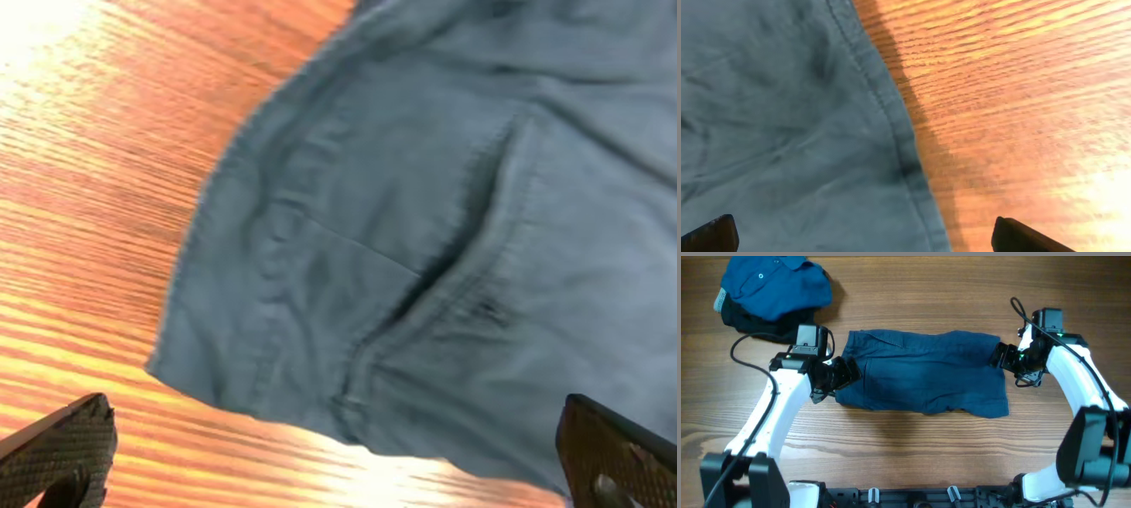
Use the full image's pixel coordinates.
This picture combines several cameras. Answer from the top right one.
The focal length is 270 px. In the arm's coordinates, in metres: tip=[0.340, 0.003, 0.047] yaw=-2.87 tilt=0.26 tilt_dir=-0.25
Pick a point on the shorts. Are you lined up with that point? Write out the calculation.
Shorts: pixel (894, 132)
Going straight down, the gripper lands at: (895, 161)
Error right in the image ~ -0.001 m
Error up in the image ~ 0.018 m
Image right, in the arm's axes = (cos(yaw), sin(yaw)) = (cos(-2.87), sin(-2.87)) = (-0.963, -0.268)
Image up, in the arm's axes = (-sin(yaw), cos(yaw)) = (0.268, -0.963)
Move = error right * image right + error up * image up = -0.001 * (-0.963, -0.268) + 0.018 * (0.268, -0.963) = (0.006, -0.017) m
Target = tip + move = (0.340, 0.003) + (0.006, -0.017) = (0.346, -0.014) m
Length of the move = sqrt(0.006**2 + (-0.017)**2) = 0.018 m
Lined up (within 0.02 m)? 0.018 < 0.02, so yes
